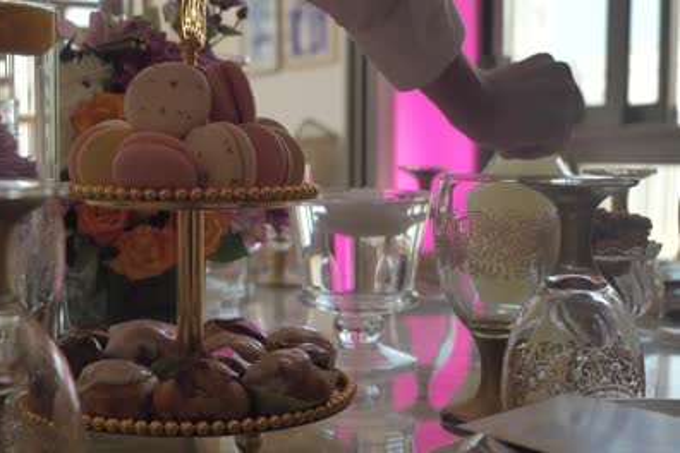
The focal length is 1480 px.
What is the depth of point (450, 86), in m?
1.13
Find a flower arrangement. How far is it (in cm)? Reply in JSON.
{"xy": [133, 234], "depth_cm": 112.2}
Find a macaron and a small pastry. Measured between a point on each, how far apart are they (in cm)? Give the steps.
Macaron: at (169, 100), depth: about 81.4 cm
Small pastry: at (201, 393), depth: about 78.8 cm
Gap in the image plane: about 16.0 cm
Depth gap = 81.4 - 78.8 = 2.6 cm
Distance = sqrt(gap in the image plane^2 + depth gap^2) = sqrt(16.0^2 + 2.6^2) = 16.2 cm
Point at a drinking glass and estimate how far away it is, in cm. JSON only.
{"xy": [490, 268], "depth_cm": 95.3}
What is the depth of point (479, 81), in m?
1.13
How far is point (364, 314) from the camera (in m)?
1.15
